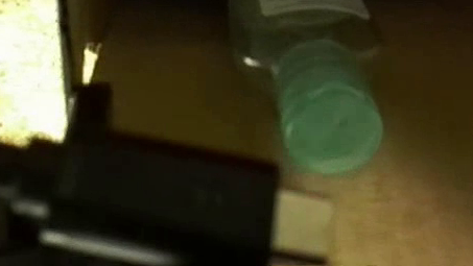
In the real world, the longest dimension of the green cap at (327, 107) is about 3 cm.
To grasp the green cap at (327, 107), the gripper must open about 2 cm.
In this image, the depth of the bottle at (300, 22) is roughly 20 cm.
